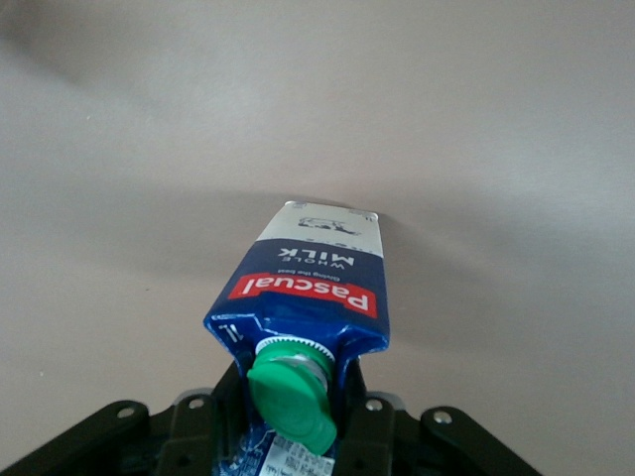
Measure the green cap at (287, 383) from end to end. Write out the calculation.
Physical span ≈ 3.2 cm
Edges: (280, 342), (299, 443)
Span in the image = √((299 - 280)² + (443 - 342)²) = 103 px
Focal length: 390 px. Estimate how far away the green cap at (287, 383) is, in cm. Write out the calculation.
Depth = focal length · physical span / span in the image = 390 · 3.2 / 103 = 12.1 cm
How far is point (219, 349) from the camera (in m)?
0.375
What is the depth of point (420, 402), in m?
0.377
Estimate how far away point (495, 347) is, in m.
0.360
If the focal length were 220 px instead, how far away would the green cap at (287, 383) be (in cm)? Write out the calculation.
Depth = focal length · physical span / span in the image = 220 · 3.2 / 103 = 6.8 cm
